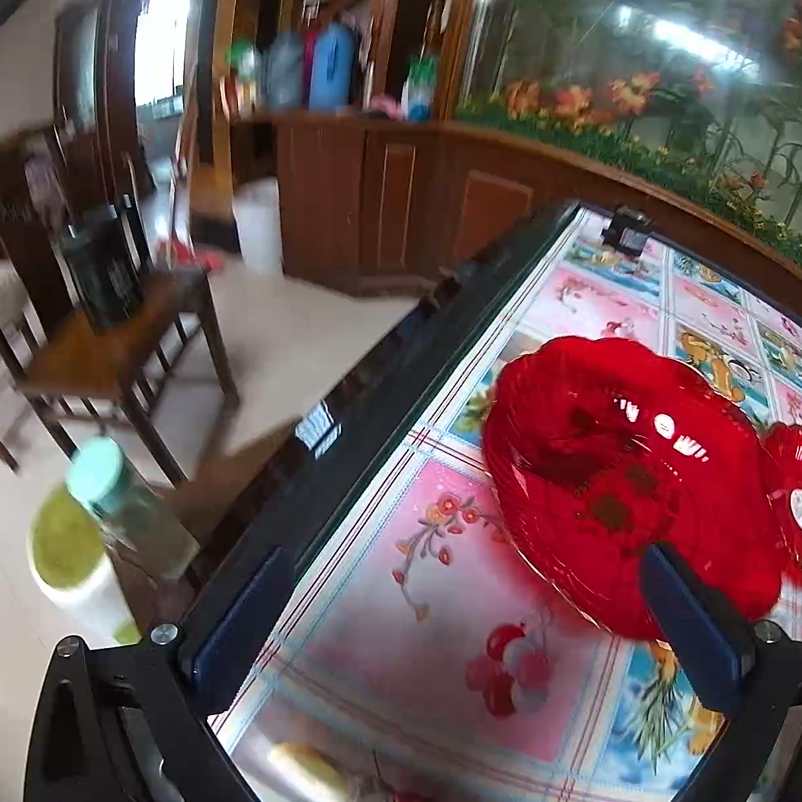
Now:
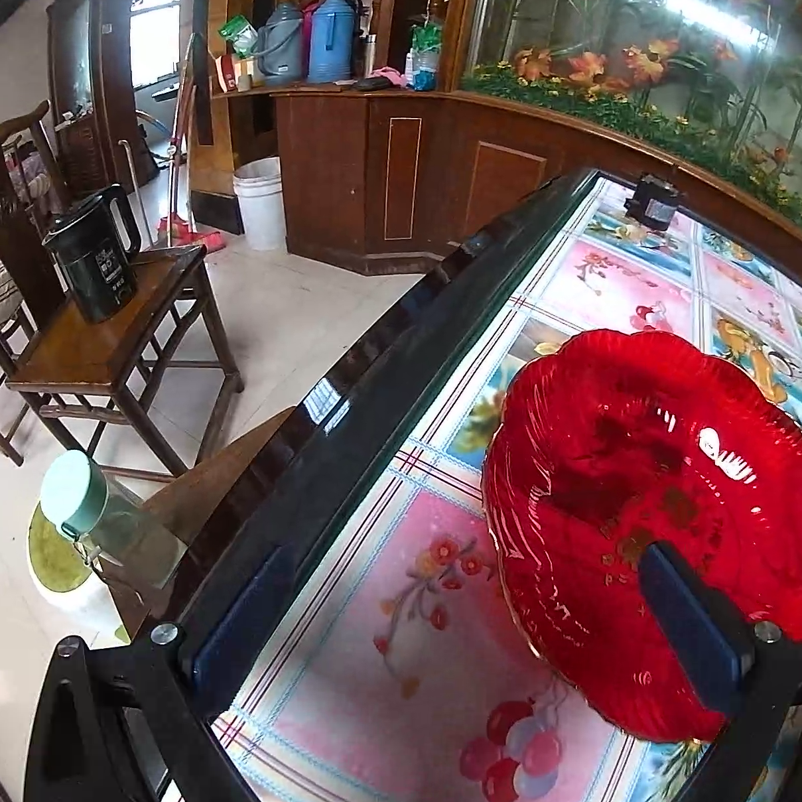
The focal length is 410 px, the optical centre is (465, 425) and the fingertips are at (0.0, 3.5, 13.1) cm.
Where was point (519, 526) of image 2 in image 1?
[509, 488]
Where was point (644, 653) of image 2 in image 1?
[617, 592]
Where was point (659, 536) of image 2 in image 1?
[624, 503]
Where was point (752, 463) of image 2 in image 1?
[707, 448]
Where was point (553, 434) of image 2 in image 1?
[534, 420]
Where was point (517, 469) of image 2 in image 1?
[505, 445]
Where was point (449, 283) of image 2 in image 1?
[440, 309]
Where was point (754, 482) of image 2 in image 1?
[708, 463]
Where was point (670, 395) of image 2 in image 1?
[633, 392]
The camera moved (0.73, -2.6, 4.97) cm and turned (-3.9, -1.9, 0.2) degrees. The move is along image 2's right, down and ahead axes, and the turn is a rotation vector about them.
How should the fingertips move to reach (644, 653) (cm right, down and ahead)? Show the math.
Match in image 1: (617, 592)
Lens distortion: too large to triangulate
Depth ≈ 14.3 cm
Right of the camera ≈ 7.7 cm
Down from the camera ≈ 9.7 cm
Offset = (right, down, depth) − fingertips = (7.7, 9.7, 14.3) − (0.0, 3.5, 13.1) = (7.7, 6.2, 1.2) cm
Between the fingers? no
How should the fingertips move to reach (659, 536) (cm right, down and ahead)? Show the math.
Match in image 1: (624, 503)
Lens distortion: too large to triangulate
Depth ≈ 18.7 cm
Right of the camera ≈ 9.9 cm
Down from the camera ≈ 5.6 cm
Offset = (right, down, depth) − fingertips = (9.9, 5.6, 18.7) − (0.0, 3.5, 13.1) = (9.9, 2.1, 5.6) cm
Between the fingers? no
